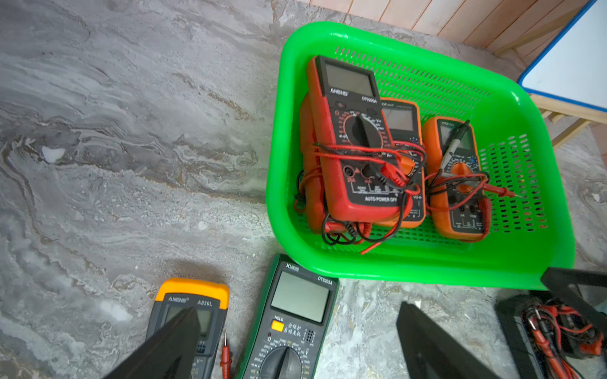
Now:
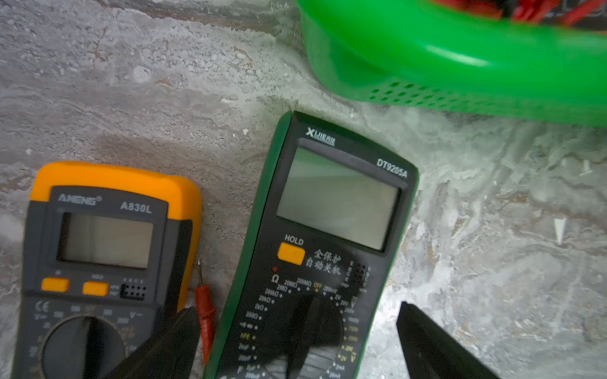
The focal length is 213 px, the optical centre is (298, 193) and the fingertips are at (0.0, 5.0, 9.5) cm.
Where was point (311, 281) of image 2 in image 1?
[286, 340]
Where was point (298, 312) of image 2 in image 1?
[280, 357]
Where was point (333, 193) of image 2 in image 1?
[297, 294]
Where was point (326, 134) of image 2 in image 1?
[295, 266]
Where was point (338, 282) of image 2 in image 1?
[299, 340]
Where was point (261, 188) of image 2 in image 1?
[263, 292]
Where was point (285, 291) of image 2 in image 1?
[274, 346]
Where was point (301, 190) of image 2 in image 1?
[283, 293]
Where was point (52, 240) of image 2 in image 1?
[163, 321]
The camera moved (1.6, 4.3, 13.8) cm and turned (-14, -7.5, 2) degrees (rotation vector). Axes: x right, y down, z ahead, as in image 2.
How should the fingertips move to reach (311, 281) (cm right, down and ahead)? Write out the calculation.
Same point in image 1: (286, 340)
Lens distortion: small
Corrected for the turn = (286, 340) rotated by (14, 7.5, -2) degrees = (318, 273)
Parallax in y = 273 - 281 = -8 px, too small to triangulate
Depth by eye ≈ 10.5 cm
Right of the camera ≈ 0.7 cm
Down from the camera ≈ 4.1 cm
From the fingertips = (right, down, depth) - fingertips = (0.7, 4.1, 10.5) - (0.0, 5.0, 9.5) = (0.7, -0.9, 1.0) cm
Between the fingers? maybe
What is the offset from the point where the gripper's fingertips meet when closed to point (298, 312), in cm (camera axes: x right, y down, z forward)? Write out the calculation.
Same point in image 1: (280, 357)
Lens distortion: small, but non-square pixels can throw off triangulation
Depth by eye ≈ 10.4 cm
Right of the camera ≈ 0.0 cm
Down from the camera ≈ 5.4 cm
From the fingertips = (right, down, depth) - fingertips = (0.0, 5.4, 10.4) - (0.0, 5.0, 9.5) = (0.0, 0.4, 0.9) cm
Between the fingers? maybe
